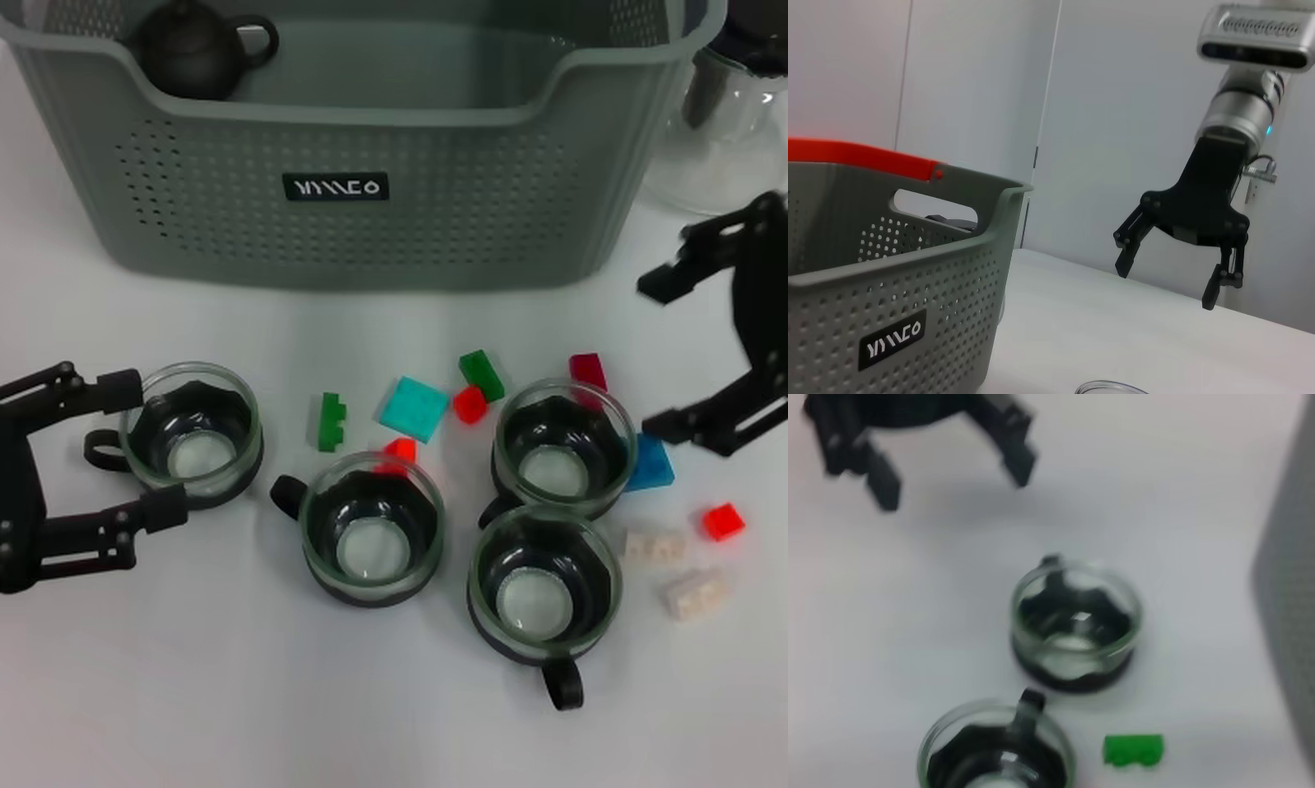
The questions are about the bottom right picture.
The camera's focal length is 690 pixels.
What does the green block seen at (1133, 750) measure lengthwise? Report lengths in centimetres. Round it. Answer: about 3 cm
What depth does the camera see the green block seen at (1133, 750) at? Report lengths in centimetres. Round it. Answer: about 37 cm
